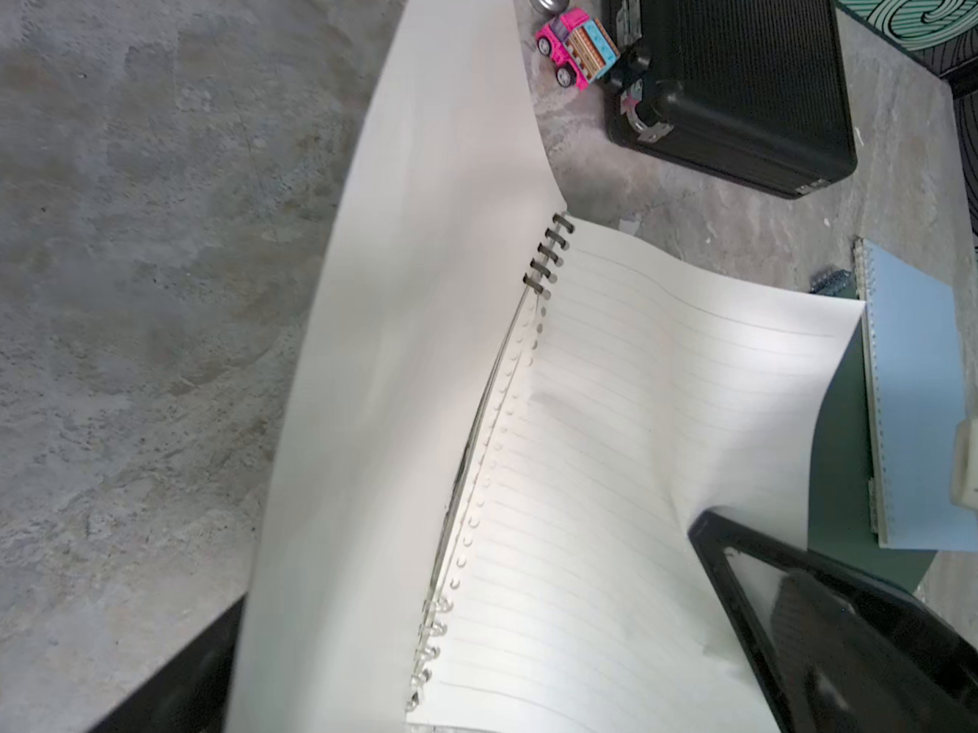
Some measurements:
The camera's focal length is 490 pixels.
1. Which half of the photo would you search to find the dark green notebook, right or left? Answer in JSON.
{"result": "right"}
2. Which direction, right or left, would the pink toy car need to go to end up on the other side of the dark green notebook as seen by the camera? Answer in JSON.
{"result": "right"}
3. If the dark green notebook and the lined page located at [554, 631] swapped places, would the dark green notebook look smaller to the camera afterward? Answer in JSON.
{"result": "no"}
4. Suppose a depth sensor read the dark green notebook as exactly as far away as the lined page, and the reading for the lined page was accurate. Was the reading for the dark green notebook too high or too low? Answer in JSON.
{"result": "too low"}
